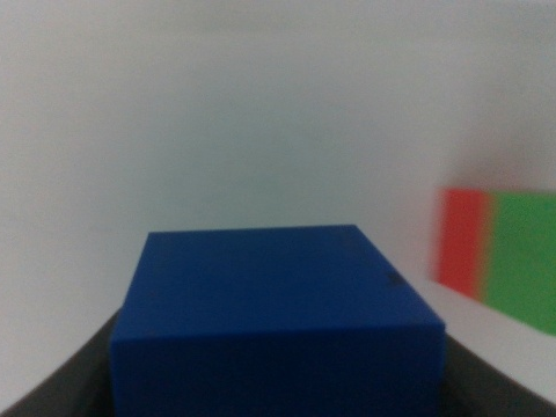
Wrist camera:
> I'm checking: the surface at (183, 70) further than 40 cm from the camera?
No.
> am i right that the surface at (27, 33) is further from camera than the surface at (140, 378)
Yes.
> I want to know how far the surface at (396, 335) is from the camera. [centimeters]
10 cm.
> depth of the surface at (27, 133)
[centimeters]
24 cm.
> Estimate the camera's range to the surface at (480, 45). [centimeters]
27 cm.
